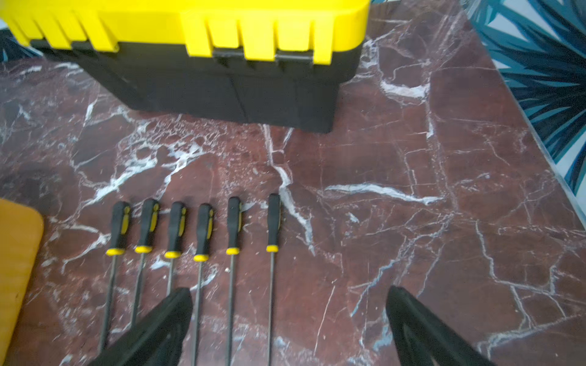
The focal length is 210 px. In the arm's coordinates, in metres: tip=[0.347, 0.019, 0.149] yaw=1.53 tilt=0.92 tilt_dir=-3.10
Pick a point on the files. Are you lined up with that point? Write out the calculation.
Files: pixel (204, 228)
Going straight down, the gripper lands at: (302, 292)
Offset right in the image ~ -0.112 m
Offset up in the image ~ 0.061 m
Image right, in the arm's axes = (cos(yaw), sin(yaw)) = (cos(1.53), sin(1.53)) = (0.041, 0.999)
Image up, in the arm's axes = (-sin(yaw), cos(yaw)) = (-0.999, 0.041)
Move = offset right * image right + offset up * image up = -0.112 * (0.041, 0.999) + 0.061 * (-0.999, 0.041) = (-0.066, -0.109) m
New position = tip + move = (0.347, 0.019) + (-0.066, -0.109) = (0.281, -0.090) m
Length of the move = sqrt((-0.066)**2 + (-0.109)**2) = 0.127 m
Lined up (within 0.02 m)? 0.127 >= 0.02, so no
